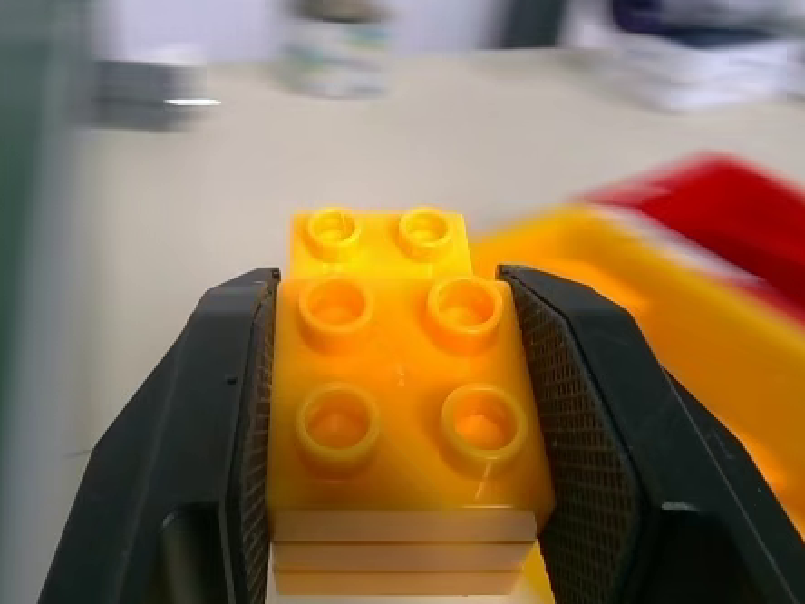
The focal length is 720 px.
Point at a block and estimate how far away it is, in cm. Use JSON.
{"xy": [399, 401], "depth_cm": 8.3}
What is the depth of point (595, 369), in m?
0.07
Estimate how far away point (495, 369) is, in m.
0.09
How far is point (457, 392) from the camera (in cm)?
7.9
